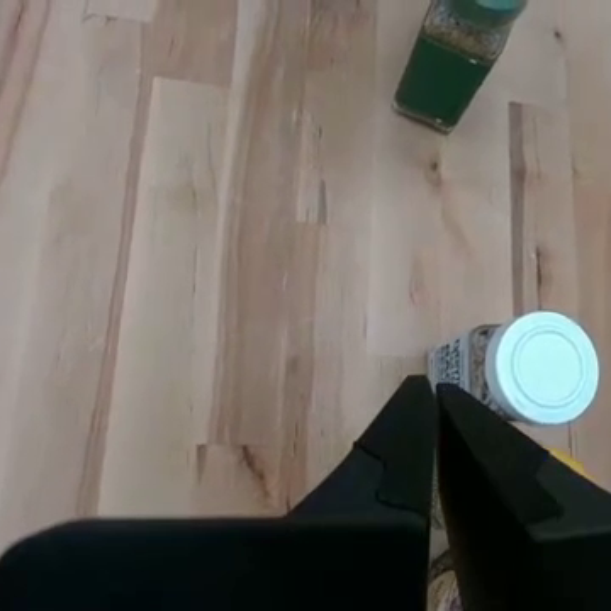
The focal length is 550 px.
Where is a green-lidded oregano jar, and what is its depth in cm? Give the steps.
Pixel: (469, 24)
Endpoints: (419, 34), (489, 69)
Apparent span = √((489 - 419)² + (69 - 34)²) = 78 px
Real span ≈ 4.0 cm
Depth = focal length · real span / apparent span = 550 · 4.0 / 78 = 28.2 cm
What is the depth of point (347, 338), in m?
0.312
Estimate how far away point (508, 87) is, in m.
0.368
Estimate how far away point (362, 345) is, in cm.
31.3
